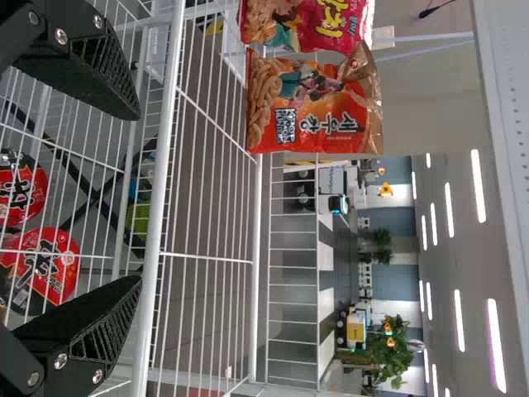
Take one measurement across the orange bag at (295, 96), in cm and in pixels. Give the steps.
Actual size ≈ 19.4 cm
Opposite edges: (247, 96), (380, 97)
Size in the image = √((380 - 247)² + (97 - 96)²) = 133 px
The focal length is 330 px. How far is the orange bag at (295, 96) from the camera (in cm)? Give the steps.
Distance = focal length · actual size / size in the image = 330 · 19.4 / 133 = 48.1 cm
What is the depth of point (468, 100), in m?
1.484
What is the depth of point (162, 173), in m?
0.297
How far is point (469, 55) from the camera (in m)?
1.448
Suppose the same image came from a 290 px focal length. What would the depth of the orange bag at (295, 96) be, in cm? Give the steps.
Distance = focal length · actual size / size in the image = 290 · 19.4 / 133 = 42.3 cm
